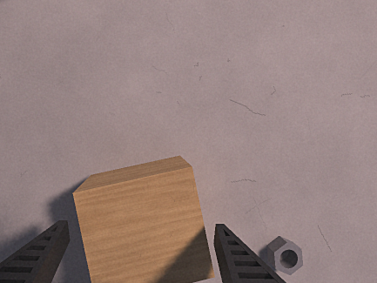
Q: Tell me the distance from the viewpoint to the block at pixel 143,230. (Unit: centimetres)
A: approx. 13cm
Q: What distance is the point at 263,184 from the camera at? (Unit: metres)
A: approx. 0.18m
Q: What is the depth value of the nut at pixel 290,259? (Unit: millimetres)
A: approx. 188mm
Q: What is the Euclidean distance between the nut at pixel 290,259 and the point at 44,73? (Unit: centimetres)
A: approx. 21cm
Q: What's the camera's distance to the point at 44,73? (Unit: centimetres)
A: approx. 15cm
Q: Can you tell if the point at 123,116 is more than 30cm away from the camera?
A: nope
